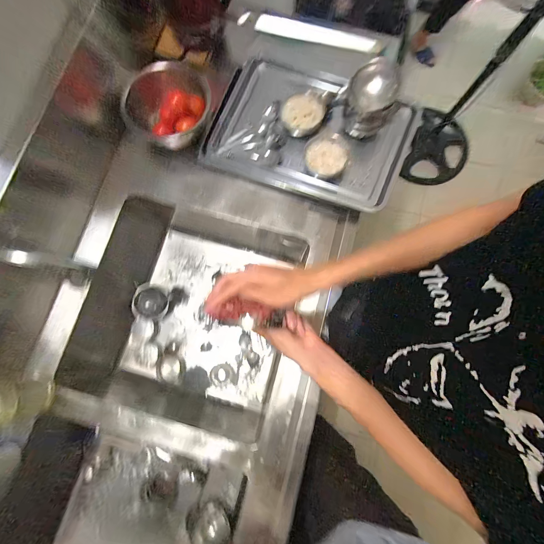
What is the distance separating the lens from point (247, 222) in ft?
2.373

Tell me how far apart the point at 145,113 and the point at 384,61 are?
1.957 feet

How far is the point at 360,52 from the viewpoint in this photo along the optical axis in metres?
0.836

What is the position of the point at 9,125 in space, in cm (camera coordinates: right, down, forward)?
(-65.3, -36.4, 68.8)

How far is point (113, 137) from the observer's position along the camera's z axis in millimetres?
785

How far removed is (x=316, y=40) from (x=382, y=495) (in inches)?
48.21

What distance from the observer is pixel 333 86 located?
74.4cm

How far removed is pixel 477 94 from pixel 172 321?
1.723m

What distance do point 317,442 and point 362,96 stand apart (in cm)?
83.7

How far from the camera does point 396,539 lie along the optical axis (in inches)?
18.58

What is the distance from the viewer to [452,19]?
5.571 ft

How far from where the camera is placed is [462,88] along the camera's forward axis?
215.7cm

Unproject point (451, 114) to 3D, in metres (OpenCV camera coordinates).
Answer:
(1.072, -0.943, 1.653)

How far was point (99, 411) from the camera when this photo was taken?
0.701 m

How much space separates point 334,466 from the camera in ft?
2.138

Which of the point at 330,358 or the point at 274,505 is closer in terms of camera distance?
the point at 330,358

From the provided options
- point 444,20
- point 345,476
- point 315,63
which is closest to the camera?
point 345,476

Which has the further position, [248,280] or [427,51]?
[427,51]

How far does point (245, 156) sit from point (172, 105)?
22.8 cm

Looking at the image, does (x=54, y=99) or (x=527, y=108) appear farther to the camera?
(x=527, y=108)

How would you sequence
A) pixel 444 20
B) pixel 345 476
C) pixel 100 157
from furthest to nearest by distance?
1. pixel 444 20
2. pixel 100 157
3. pixel 345 476

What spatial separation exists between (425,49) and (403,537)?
8.065 ft

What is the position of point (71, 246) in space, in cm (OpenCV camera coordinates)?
(-64.1, -8.3, 88.2)
